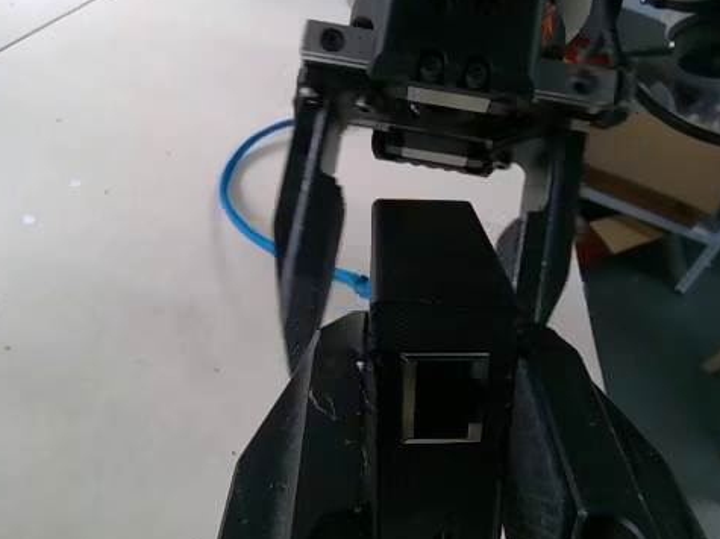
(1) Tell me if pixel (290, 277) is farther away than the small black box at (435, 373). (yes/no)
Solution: yes
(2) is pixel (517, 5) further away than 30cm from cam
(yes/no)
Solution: no
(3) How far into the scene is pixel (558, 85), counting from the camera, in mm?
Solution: 137mm
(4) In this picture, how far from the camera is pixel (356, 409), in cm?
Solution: 7.0cm
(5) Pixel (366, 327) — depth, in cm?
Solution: 8.4cm
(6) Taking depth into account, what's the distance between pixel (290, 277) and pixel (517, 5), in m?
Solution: 0.074m
